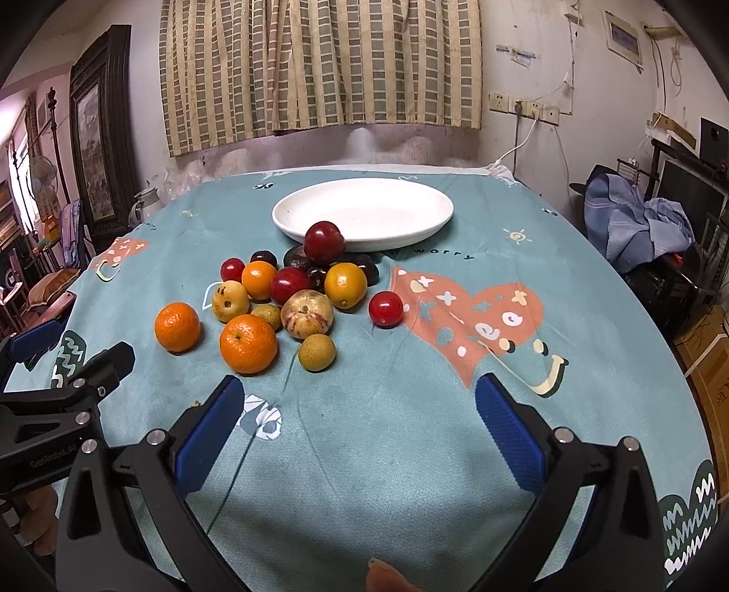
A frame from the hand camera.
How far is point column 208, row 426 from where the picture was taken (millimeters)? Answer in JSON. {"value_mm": 74}
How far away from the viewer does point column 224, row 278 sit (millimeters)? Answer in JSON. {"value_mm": 282}
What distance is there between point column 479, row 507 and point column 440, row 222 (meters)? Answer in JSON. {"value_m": 0.288}
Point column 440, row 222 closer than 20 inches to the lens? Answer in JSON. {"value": true}
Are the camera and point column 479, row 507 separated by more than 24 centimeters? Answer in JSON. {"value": false}
